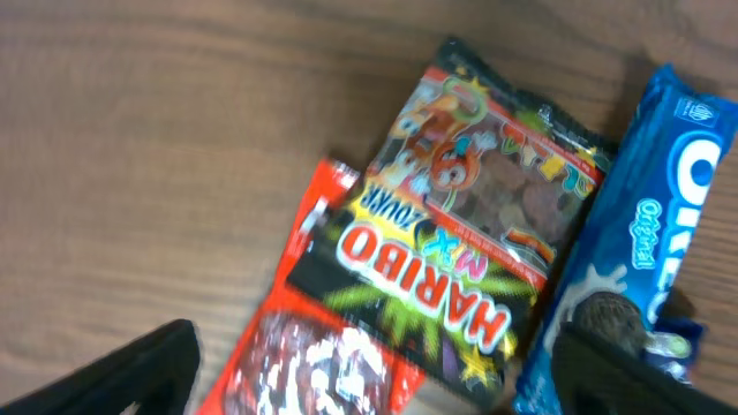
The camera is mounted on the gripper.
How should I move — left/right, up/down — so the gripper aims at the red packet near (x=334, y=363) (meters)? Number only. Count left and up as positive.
(0.017, -0.078)
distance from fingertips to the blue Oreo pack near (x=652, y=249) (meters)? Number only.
0.149
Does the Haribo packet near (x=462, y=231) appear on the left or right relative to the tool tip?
right
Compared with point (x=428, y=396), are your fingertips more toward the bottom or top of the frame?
top
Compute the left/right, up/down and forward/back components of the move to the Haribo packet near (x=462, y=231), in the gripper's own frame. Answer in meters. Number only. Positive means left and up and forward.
(-0.047, -0.022, 0.095)
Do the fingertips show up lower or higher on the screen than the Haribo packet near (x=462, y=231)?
lower
